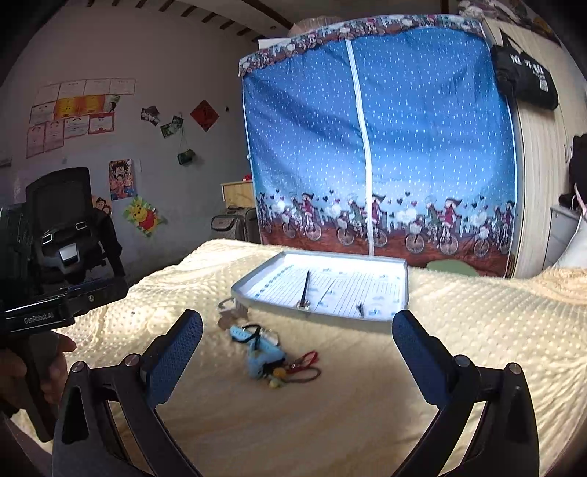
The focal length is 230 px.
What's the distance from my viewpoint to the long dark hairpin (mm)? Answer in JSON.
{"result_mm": 484}
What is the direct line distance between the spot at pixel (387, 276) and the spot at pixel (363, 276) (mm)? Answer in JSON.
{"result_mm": 60}
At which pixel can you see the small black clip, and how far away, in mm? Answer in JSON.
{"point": [360, 308], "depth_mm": 410}
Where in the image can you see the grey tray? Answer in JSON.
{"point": [312, 317]}
